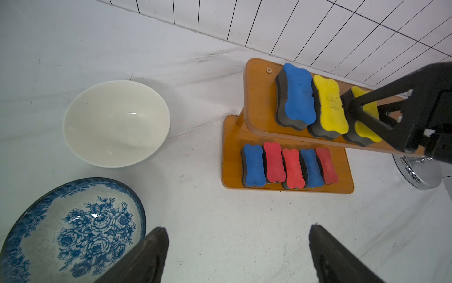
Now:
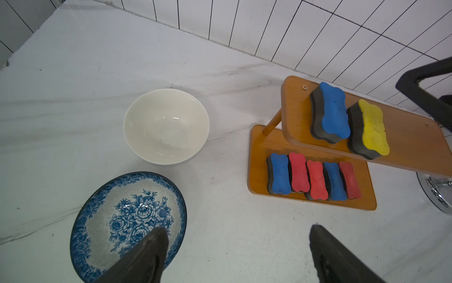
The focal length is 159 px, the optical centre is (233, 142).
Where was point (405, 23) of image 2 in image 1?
out of view
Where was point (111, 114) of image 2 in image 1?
[57, 114]
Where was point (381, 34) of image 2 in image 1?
[354, 11]
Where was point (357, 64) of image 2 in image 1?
[333, 45]
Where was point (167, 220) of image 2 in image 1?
[129, 227]
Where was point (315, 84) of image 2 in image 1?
[279, 66]
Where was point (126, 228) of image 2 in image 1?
[80, 242]
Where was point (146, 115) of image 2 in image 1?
[97, 113]
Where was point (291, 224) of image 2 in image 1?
[268, 215]
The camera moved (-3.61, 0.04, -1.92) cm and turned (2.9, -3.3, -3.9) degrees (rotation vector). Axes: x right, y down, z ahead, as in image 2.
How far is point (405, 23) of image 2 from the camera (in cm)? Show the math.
Match in image 1: out of view, so can't triangulate
Depth by eye ≈ 35.0 cm
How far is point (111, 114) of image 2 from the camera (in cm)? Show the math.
Match in image 1: (57, 114)
Lens distortion: small
Corrected for the turn = (57, 114) rotated by (-2.9, 3.3, 3.9) degrees = (79, 113)
Shift in x = 79 - 111 = -32 px
Pixels from centre = 79 - 233 = -154 px
Depth = (focal length * move right - pixels from centre * move ahead) / shift = (159 * (-3.61) - (-154) * (-1.92)) / (-32) = (-573.99 - 295.68) / (-32) = -869.67 / (-32) = 27.2 cm
